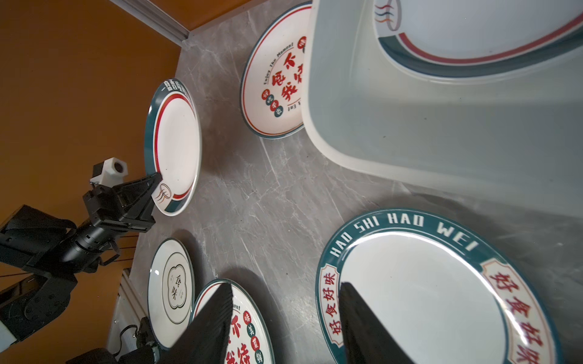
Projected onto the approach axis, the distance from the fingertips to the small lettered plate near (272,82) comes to 32.3cm.
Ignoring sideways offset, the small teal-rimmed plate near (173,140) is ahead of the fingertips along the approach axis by 28.6cm.
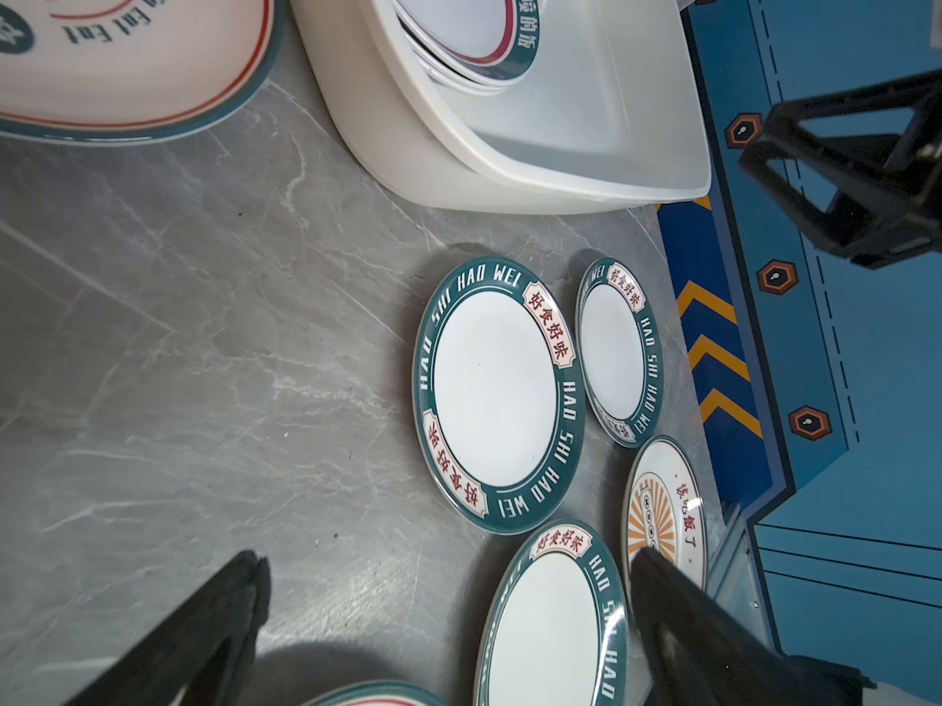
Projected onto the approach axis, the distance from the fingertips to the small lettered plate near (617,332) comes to 33.0cm.
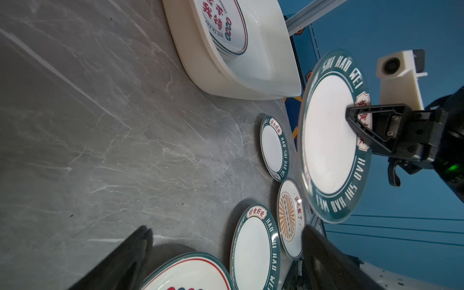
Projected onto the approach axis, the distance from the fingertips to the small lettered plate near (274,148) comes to 37.9cm.
